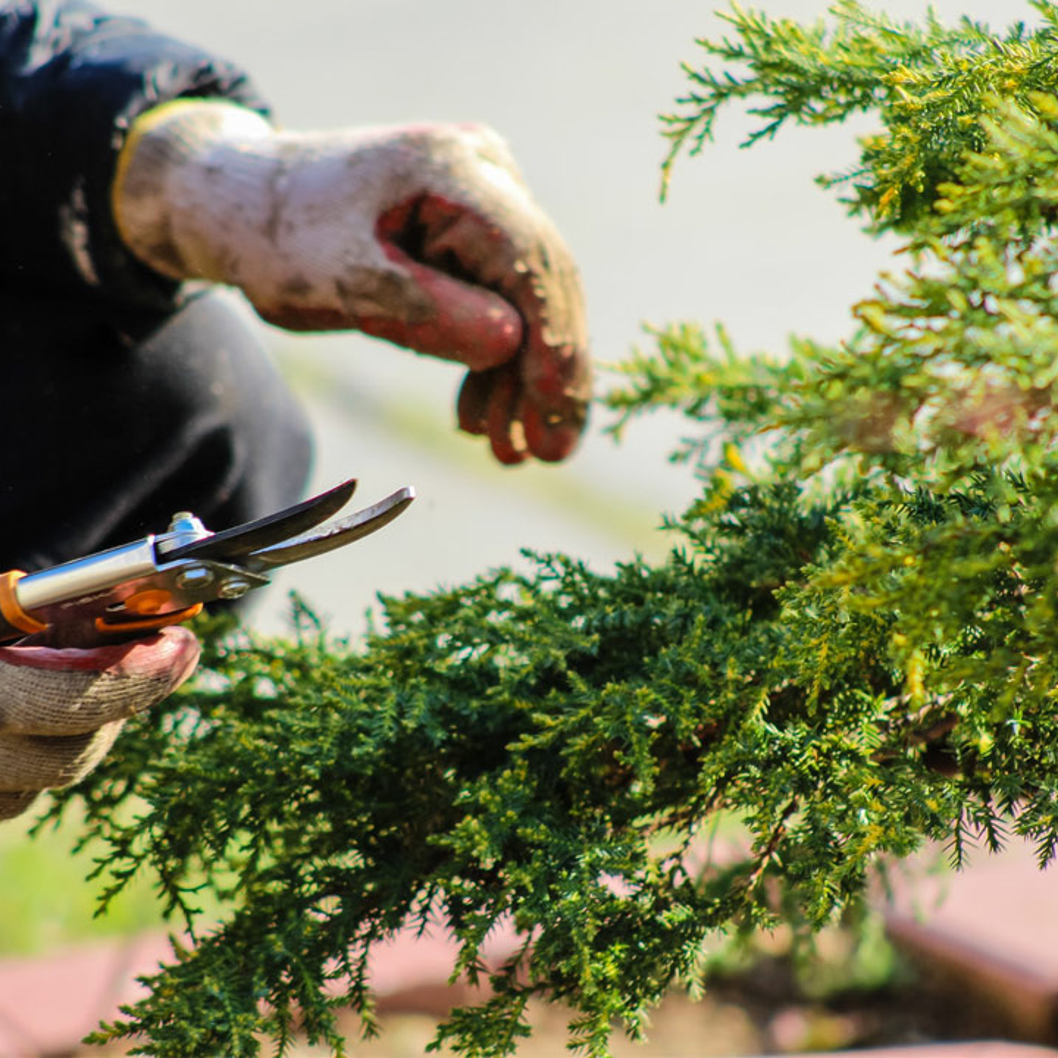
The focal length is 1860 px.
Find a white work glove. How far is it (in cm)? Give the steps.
Position in the image: (373, 250)
Edges: (131, 135), (585, 351)
Size in the image = √((585 − 131)² + (351 − 135)²) = 503 px
Real size ≈ 18.5 cm
Distance from the camera = focal length × real size / size in the image = 1860 × 18.5 / 503 = 68.4 cm
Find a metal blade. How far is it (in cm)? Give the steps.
Position in the image: (268, 528)
Edges: (168, 562), (357, 485)
Size in the image = √((357 − 168)² + (562 − 485)²) = 204 px
Real size ≈ 6.0 cm
Distance from the camera = focal length × real size / size in the image = 1860 × 6.0 / 204 = 54.7 cm
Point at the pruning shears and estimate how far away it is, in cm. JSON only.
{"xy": [149, 578], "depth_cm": 53.3}
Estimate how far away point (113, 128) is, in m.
0.734
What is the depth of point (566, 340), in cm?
68.2
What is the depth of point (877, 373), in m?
0.450
